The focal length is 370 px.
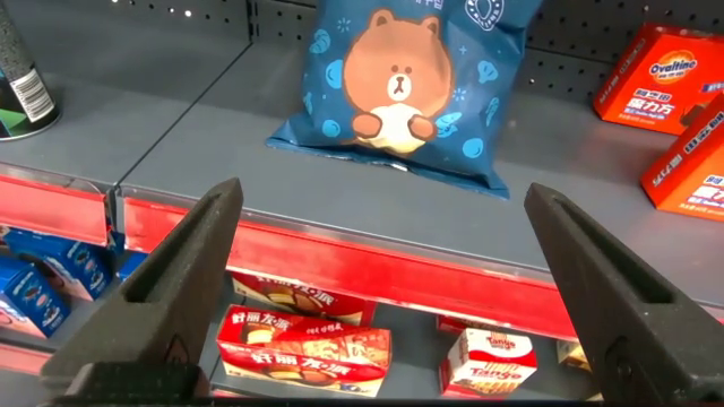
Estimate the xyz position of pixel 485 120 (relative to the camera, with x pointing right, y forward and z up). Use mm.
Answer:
(103, 298, 67)

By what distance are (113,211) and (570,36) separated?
0.520 meters

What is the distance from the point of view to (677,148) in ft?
1.069

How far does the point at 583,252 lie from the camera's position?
0.090 metres

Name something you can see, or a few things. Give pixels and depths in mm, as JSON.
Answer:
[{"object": "red edge strip", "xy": [339, 243], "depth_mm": 265}]

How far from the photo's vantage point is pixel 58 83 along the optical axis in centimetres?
35.1

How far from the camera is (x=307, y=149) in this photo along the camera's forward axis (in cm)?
31.9

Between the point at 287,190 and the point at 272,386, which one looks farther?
the point at 272,386

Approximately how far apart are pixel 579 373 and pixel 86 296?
83.5 cm

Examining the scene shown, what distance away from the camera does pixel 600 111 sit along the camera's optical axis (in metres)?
0.451

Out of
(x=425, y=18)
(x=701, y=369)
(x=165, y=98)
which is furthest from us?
(x=165, y=98)

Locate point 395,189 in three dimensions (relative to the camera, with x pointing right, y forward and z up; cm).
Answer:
(3.0, 30.5, 1.1)

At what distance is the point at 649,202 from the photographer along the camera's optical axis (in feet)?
1.118

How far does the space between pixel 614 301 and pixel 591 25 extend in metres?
0.484

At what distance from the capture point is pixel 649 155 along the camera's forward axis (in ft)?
1.325

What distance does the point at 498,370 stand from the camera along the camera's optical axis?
0.526m

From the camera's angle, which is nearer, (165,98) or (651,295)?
(651,295)

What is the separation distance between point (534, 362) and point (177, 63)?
0.602m
